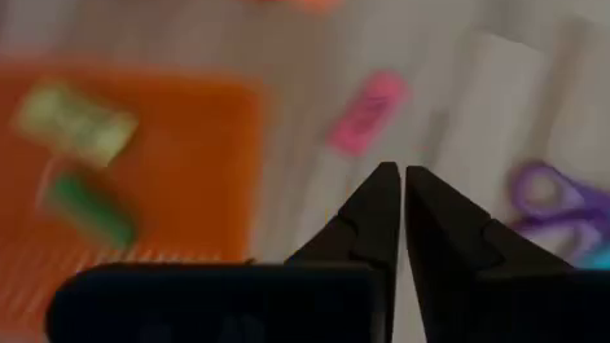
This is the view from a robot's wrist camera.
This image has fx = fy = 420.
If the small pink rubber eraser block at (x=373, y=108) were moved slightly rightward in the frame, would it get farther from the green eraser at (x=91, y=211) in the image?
Yes.

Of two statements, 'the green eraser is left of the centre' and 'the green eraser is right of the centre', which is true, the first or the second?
The first.

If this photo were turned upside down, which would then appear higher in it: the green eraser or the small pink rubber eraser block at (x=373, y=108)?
The green eraser.

